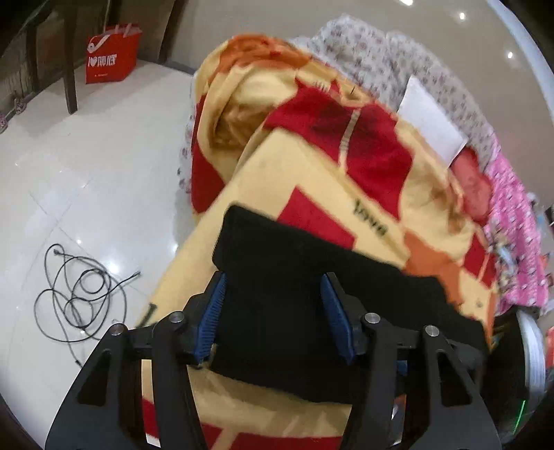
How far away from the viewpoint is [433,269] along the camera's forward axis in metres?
0.280

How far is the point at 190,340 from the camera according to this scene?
0.214 ft

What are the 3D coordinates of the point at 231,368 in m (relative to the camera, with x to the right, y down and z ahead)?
(-0.026, 0.084, 0.105)

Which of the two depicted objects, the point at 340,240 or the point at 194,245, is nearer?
the point at 194,245

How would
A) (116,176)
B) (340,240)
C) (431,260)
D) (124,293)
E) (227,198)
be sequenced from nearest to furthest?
(227,198)
(340,240)
(431,260)
(124,293)
(116,176)

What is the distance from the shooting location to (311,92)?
27.2cm

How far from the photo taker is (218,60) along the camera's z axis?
299 millimetres

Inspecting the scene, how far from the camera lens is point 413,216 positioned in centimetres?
31.1

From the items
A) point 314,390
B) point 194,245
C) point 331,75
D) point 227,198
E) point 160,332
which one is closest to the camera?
point 160,332

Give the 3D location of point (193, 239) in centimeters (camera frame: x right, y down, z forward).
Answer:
(-6.3, 1.0, 15.9)

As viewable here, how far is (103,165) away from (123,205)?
0.762ft

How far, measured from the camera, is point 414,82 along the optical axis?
594mm

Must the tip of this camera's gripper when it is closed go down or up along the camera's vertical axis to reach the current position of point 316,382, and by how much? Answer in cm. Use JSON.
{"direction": "down", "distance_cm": 6.4}

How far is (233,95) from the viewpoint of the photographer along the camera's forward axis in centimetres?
32.5

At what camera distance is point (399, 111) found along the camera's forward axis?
0.636 metres

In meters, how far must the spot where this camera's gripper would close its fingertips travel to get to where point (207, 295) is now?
0.049

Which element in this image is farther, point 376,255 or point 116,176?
point 116,176

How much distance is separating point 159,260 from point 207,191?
0.288 metres

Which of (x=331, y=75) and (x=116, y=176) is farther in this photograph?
(x=116, y=176)

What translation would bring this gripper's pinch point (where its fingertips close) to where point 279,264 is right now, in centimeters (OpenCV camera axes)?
(0.4, -1.0, 1.1)

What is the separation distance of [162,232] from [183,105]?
29.55 inches

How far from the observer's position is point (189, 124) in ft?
1.445

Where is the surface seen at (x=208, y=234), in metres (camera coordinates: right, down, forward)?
(-0.052, 0.006, 0.163)

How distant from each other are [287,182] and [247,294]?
0.132 m

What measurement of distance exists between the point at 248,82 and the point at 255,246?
0.325 m

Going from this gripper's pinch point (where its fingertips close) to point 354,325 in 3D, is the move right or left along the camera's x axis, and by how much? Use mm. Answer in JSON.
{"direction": "right", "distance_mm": 31}

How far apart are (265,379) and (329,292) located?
0.227 feet
